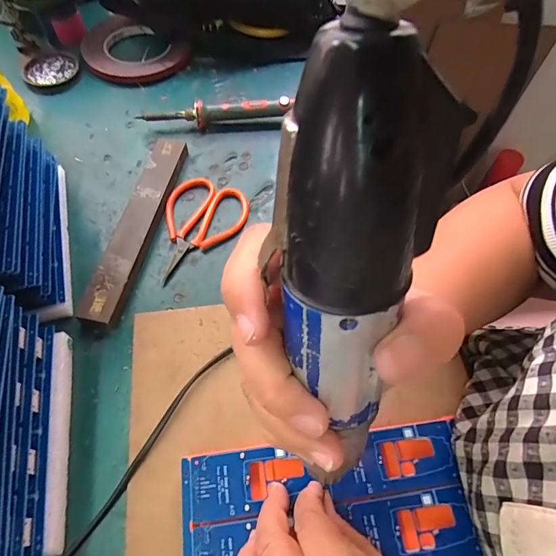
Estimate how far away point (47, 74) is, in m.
0.484
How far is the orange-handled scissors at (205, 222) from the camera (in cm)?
38.2
